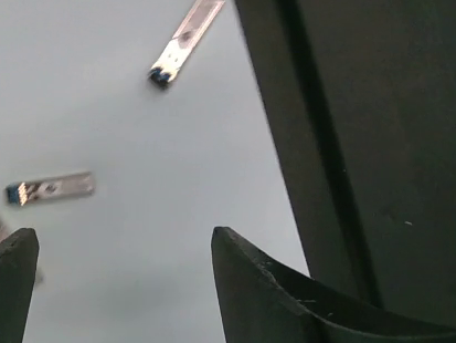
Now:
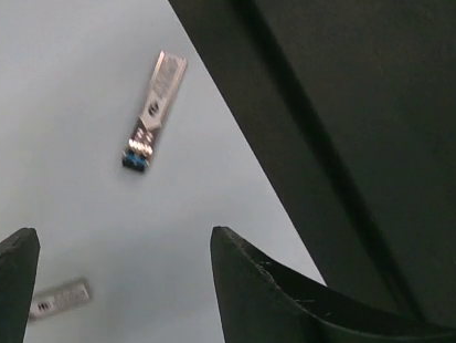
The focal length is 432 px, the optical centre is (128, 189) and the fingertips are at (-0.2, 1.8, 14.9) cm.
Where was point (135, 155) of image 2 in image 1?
[161, 72]
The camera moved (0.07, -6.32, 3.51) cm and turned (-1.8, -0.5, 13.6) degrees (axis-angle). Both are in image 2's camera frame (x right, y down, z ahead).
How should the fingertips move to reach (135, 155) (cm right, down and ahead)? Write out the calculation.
In image 1: (161, 72)
Lens distortion: small
Without the rotation = (161, 72) rotated by (1.8, 0.5, -13.6) degrees = (135, 52)
Parallax in y = 52 - 155 = -103 px
Pixels from centre = 52 - 189 = -137 px
Depth = (focal length * move down - pixels from centre * move ahead) / parallax = (432 * (-6.32) - (-137) * 3.51) / (-103) = (-2730.24 - (-480.87)) / (-103) = -2249.37 / (-103) = 21.8 cm
Right of the camera = (x - centre x) * depth / focal length = (135 - 128) * 21.8 / 432 = 0.4 cm
Down from the camera = (y - centre y) * depth / focal length = (155 - 189) * 21.8 / 432 = -1.7 cm
From the fingertips = (right, down, depth) - fingertips = (0.4, -1.7, 21.8) - (-0.2, 1.8, 14.9) = (0.6, -3.5, 6.9) cm
Would the fingertips close on that exact spot? no
